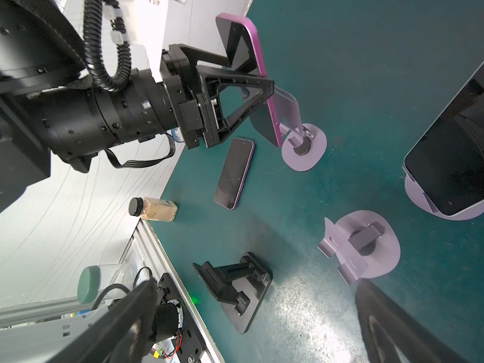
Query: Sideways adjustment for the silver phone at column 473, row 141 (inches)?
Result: Maybe 7 inches to the right.
